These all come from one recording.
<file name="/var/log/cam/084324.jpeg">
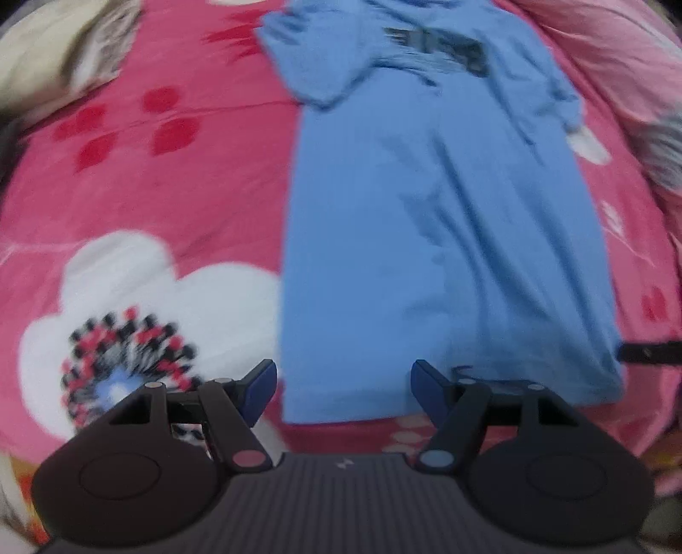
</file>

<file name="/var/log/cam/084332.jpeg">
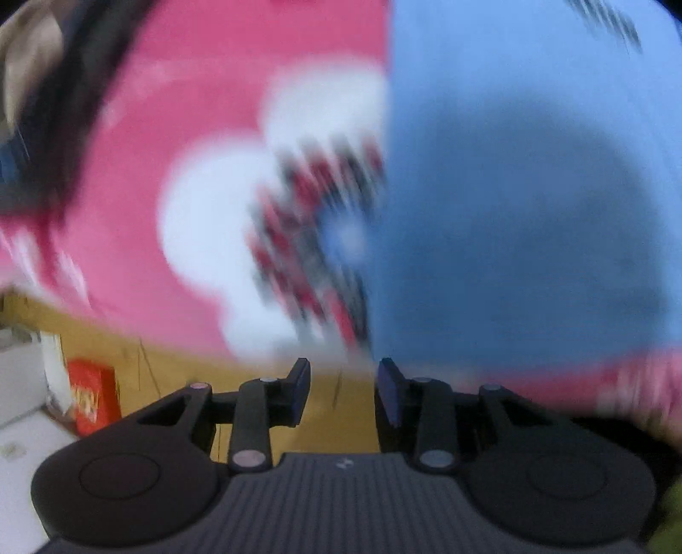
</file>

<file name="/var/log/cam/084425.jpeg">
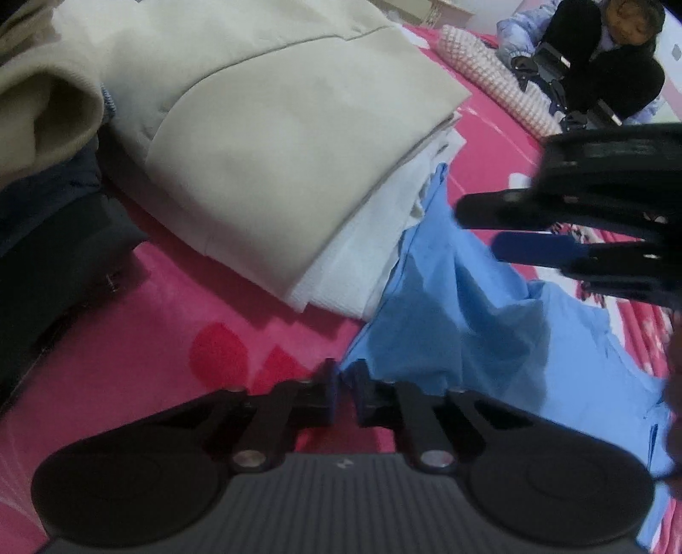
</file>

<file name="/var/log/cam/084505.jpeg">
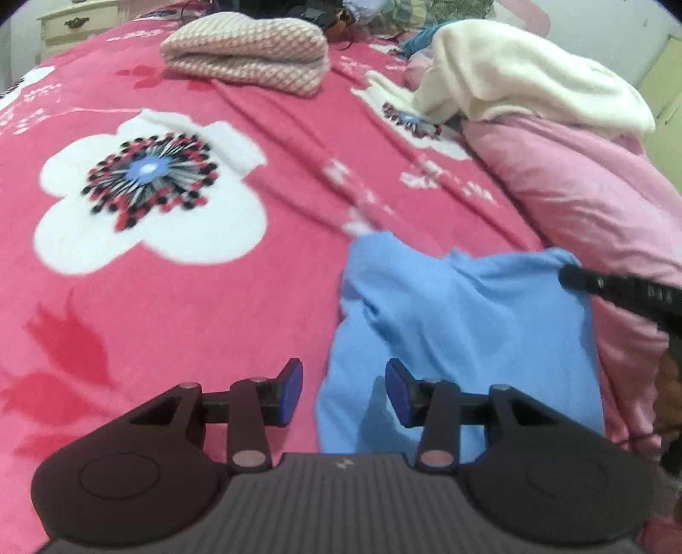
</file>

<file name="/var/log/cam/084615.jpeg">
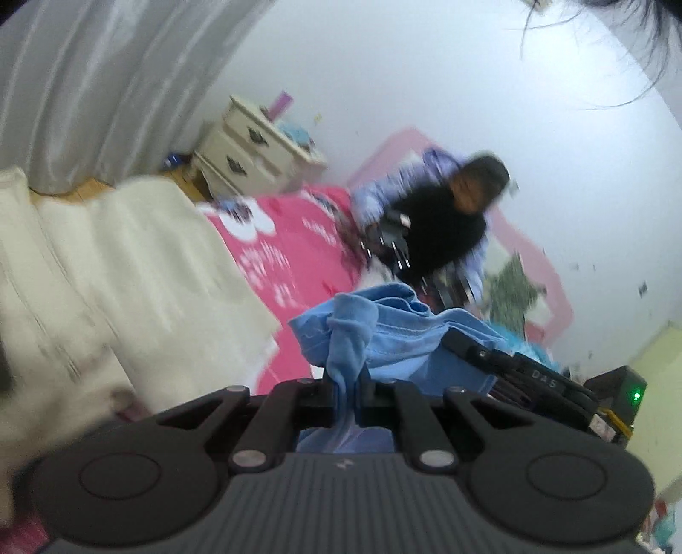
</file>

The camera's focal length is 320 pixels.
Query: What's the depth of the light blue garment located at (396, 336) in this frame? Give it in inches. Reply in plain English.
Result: Close to 7.0 in.
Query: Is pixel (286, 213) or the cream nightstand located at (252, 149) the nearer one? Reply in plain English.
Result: Pixel (286, 213) is closest.
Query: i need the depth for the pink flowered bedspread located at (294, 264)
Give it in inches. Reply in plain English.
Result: It's roughly 28.4 in from the lens.
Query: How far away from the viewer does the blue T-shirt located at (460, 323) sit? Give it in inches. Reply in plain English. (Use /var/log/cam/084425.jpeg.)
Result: Looks like 7.9 in.
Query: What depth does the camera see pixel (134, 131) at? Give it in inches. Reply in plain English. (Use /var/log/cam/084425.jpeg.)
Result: 4.4 in.
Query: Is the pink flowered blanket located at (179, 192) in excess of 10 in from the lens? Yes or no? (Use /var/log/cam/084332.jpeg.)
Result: No
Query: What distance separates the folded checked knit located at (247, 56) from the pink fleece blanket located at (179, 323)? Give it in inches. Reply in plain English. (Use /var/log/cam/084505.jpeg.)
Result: It comes to 15.9 in.
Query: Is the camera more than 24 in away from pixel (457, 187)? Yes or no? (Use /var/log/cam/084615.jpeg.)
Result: Yes
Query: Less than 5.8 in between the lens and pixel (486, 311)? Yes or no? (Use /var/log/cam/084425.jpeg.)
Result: No
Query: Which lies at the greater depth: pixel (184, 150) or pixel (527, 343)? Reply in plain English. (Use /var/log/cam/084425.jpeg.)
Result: Pixel (527, 343) is further away.
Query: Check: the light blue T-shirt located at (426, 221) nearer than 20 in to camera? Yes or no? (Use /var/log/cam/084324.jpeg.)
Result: Yes
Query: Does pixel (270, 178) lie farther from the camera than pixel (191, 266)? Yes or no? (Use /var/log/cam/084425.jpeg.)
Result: No
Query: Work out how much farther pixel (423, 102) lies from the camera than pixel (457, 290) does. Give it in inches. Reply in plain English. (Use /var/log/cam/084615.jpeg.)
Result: Estimated 16.9 in.
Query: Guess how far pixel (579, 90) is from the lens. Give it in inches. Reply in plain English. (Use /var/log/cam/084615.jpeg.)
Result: Looks like 48.4 in.
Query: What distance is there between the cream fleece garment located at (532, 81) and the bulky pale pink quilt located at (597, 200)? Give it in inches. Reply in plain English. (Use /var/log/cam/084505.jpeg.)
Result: They're about 7.7 in apart.
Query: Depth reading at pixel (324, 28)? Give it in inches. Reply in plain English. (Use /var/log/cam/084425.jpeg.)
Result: It's 6.0 in away.
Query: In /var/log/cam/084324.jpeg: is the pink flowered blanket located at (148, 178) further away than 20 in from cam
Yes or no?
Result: No
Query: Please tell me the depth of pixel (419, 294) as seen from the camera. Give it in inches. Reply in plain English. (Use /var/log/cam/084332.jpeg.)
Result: Somewhere near 7.3 in.
